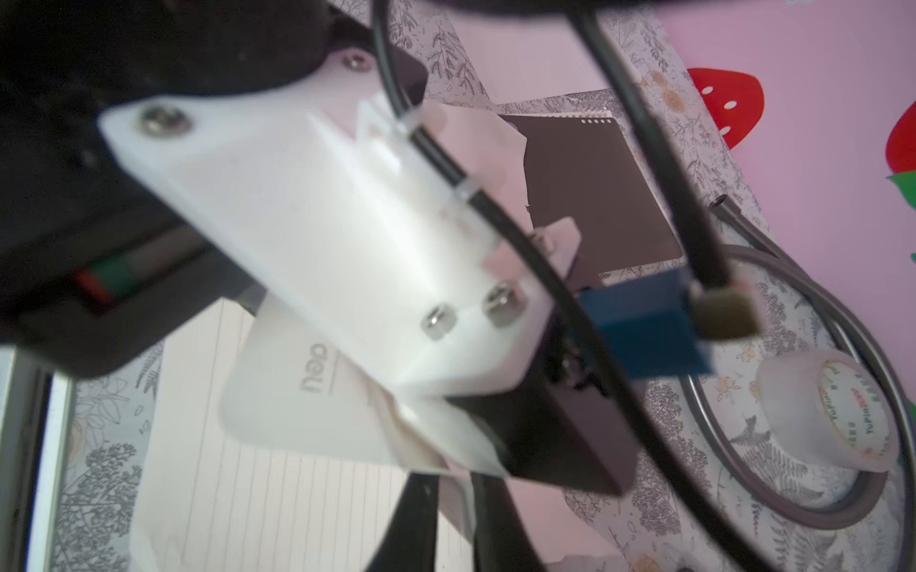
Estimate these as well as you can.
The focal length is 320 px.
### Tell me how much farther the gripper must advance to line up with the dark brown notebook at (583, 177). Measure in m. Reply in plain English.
The approach-axis offset between the TCP and the dark brown notebook at (583, 177) is 0.334 meters.

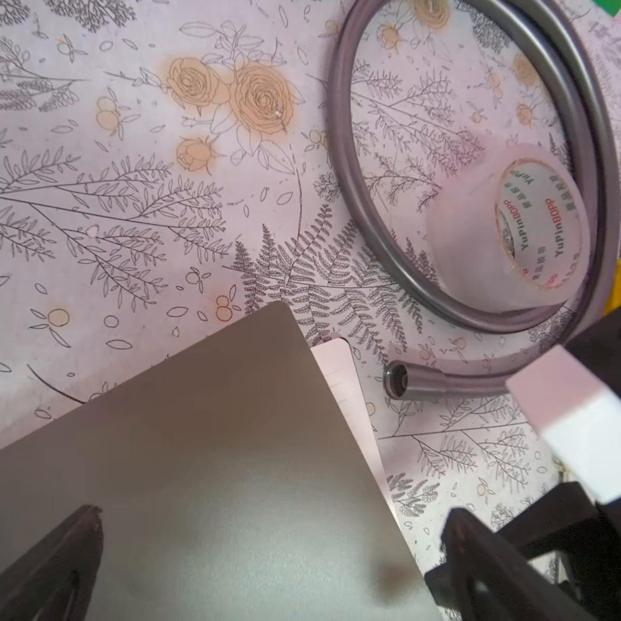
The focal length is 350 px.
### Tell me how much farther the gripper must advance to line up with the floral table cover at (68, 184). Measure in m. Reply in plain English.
The approach-axis offset between the TCP and the floral table cover at (68, 184) is 0.117 meters.

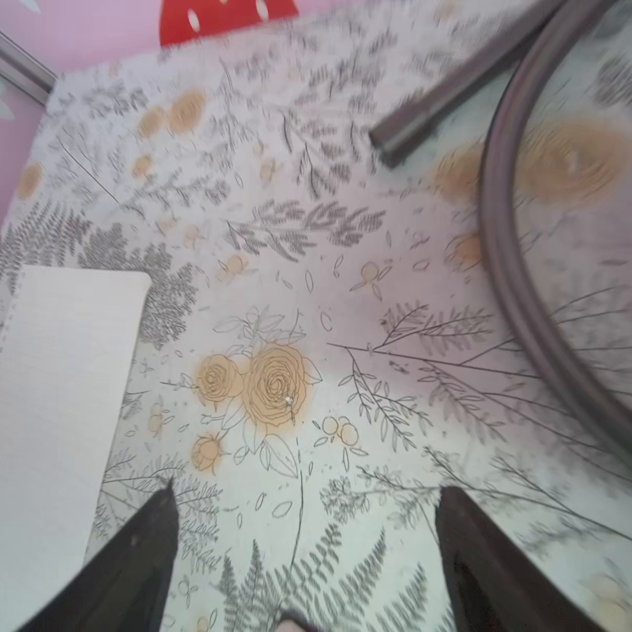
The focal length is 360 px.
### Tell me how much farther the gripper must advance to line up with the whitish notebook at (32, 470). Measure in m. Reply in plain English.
The approach-axis offset between the TCP and the whitish notebook at (32, 470) is 0.118 meters.

